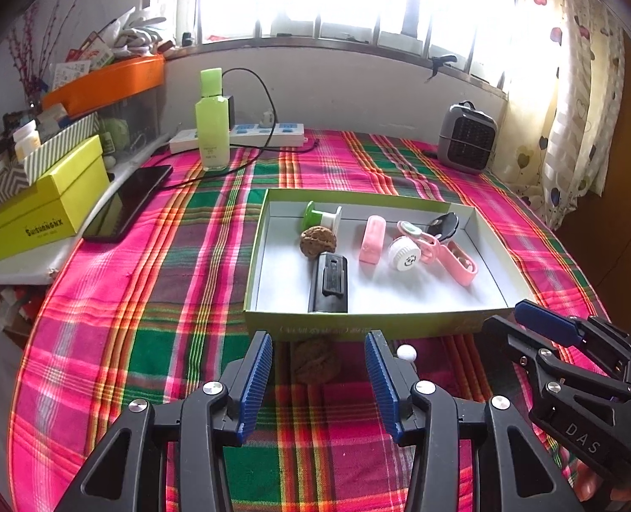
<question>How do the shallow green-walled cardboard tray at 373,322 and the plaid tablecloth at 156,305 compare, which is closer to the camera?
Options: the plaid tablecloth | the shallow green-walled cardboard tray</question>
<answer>the shallow green-walled cardboard tray</answer>
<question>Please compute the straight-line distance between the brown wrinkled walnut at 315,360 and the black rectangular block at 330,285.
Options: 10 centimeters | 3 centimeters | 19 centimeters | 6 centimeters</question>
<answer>6 centimeters</answer>
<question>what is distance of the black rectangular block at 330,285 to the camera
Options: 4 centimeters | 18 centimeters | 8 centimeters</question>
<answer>18 centimeters</answer>
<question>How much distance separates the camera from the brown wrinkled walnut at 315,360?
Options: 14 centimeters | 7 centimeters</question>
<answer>14 centimeters</answer>
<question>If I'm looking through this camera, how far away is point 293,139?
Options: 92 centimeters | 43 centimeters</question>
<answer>43 centimeters</answer>
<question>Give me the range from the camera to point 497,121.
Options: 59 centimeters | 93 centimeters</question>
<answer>59 centimeters</answer>
